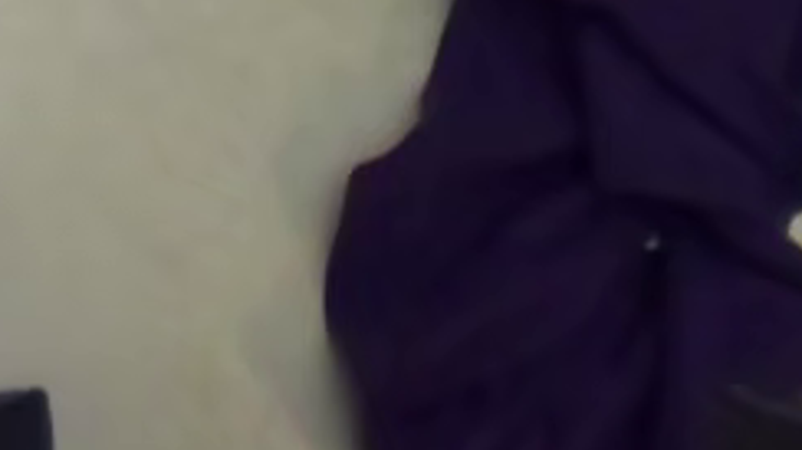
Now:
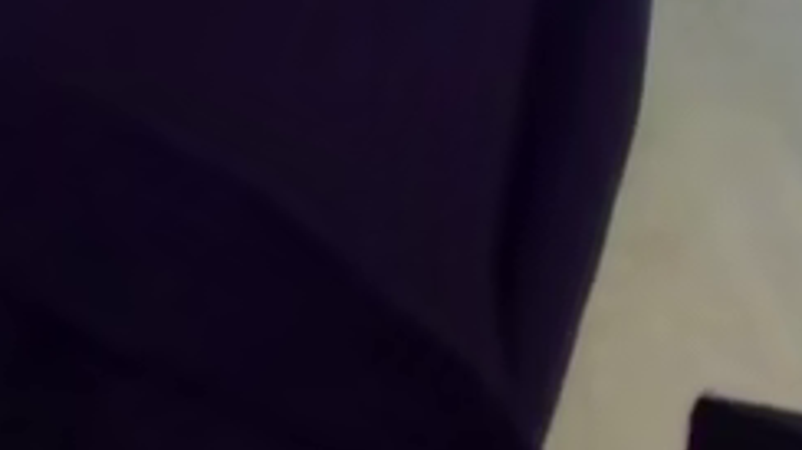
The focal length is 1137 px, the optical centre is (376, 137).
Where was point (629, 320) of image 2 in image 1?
out of view
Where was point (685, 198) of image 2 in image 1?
out of view
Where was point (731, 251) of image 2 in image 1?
out of view
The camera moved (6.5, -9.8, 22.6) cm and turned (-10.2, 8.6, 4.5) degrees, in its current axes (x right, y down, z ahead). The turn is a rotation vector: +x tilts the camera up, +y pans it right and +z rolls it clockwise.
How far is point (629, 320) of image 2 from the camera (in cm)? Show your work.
Same point in image 1: out of view, so can't triangulate
Depth by eye ≈ 20.1 cm
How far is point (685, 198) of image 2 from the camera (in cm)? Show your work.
Same point in image 1: out of view, so can't triangulate
Depth by eye ≈ 22.2 cm
